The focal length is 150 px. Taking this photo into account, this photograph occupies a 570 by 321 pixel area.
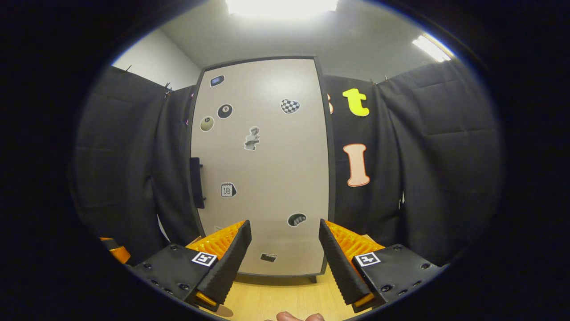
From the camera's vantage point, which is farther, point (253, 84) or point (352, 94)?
point (352, 94)

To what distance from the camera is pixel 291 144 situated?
33.1cm

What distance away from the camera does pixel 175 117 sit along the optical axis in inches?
26.35

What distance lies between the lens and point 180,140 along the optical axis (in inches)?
27.25

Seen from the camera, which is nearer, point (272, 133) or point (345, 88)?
point (272, 133)

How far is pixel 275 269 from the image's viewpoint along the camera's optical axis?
1.159 feet

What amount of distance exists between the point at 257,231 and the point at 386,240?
2.571 ft

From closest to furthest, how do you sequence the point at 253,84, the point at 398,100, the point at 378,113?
the point at 253,84 → the point at 398,100 → the point at 378,113

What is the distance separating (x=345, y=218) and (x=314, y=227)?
687mm

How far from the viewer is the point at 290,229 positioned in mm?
340

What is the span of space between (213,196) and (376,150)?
91.7cm

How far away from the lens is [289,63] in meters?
0.33

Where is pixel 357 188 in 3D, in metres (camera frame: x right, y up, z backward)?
(0.485, -0.188, -0.860)

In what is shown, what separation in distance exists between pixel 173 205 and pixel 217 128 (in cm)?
74.0

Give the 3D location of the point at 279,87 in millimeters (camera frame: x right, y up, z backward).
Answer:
(-17, 230, -327)

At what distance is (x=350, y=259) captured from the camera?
0.07m

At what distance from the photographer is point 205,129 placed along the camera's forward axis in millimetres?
330

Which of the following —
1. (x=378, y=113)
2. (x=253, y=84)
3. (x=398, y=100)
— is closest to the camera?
(x=253, y=84)

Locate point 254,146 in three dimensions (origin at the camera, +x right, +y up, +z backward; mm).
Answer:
(-74, 47, -331)

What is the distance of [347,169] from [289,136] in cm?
66.7

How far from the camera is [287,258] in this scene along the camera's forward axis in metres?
0.35

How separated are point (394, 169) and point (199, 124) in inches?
36.86

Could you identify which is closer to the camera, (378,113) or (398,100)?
(398,100)
